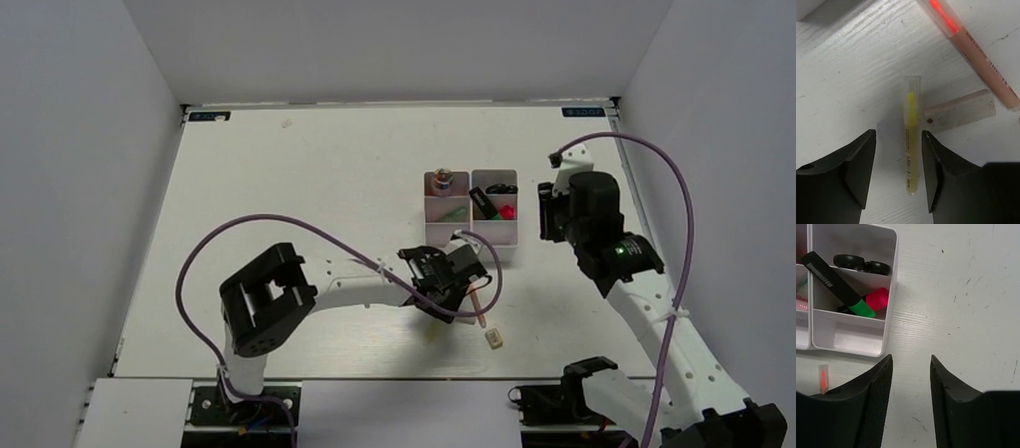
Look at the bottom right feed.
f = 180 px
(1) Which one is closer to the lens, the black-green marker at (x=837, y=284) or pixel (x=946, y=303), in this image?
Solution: the black-green marker at (x=837, y=284)
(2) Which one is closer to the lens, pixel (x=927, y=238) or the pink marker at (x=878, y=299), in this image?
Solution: the pink marker at (x=878, y=299)
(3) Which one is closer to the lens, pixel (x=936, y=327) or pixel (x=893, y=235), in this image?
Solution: pixel (x=893, y=235)
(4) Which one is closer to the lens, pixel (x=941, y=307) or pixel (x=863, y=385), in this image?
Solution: pixel (x=863, y=385)
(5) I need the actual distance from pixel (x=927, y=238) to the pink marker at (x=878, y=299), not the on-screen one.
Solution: approximately 18.2 centimeters
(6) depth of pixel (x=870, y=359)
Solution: approximately 32.3 centimeters
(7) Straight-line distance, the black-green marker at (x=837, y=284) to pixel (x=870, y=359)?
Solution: approximately 14.6 centimeters
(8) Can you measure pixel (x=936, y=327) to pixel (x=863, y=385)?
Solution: approximately 26.1 centimeters
